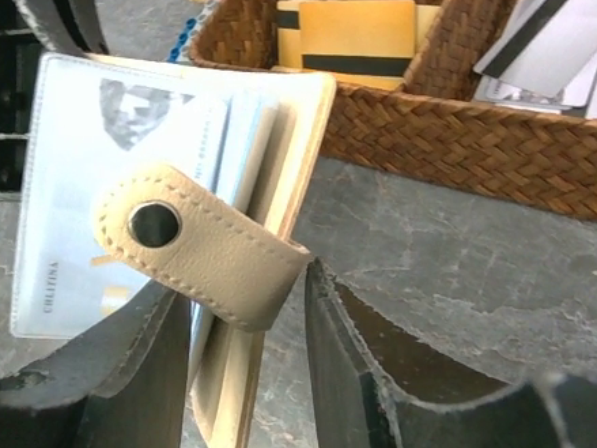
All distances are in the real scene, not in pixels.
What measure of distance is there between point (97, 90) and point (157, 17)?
1.279 ft

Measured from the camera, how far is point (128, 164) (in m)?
0.19

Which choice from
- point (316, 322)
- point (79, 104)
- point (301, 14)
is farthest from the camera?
point (301, 14)

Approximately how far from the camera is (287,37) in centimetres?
41.4

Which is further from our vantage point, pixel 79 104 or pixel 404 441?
pixel 79 104

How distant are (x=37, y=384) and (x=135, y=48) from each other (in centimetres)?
50.6

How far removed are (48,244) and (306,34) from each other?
0.889 feet

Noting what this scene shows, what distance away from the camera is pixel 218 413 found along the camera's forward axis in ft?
0.46

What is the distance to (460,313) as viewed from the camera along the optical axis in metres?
0.31

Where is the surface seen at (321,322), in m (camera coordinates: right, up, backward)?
(0.004, -0.019, -0.114)

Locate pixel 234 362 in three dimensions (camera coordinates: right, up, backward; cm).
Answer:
(-1.5, -3.1, -13.4)

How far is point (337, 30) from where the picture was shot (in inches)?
15.35

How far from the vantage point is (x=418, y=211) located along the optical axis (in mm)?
344

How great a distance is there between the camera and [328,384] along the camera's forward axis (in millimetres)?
107

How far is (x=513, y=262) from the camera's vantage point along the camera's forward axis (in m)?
0.31

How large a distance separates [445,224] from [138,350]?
270 mm

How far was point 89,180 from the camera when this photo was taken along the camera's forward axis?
7.41 inches

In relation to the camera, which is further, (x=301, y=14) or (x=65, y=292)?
(x=301, y=14)

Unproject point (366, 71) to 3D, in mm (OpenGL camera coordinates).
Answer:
(44, 101, -389)

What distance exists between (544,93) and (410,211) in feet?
0.32

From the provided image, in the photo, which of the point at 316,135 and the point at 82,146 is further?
the point at 82,146

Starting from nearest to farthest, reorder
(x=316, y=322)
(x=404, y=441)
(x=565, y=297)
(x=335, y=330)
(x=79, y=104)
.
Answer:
(x=404, y=441)
(x=335, y=330)
(x=316, y=322)
(x=79, y=104)
(x=565, y=297)

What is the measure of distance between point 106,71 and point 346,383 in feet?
0.46
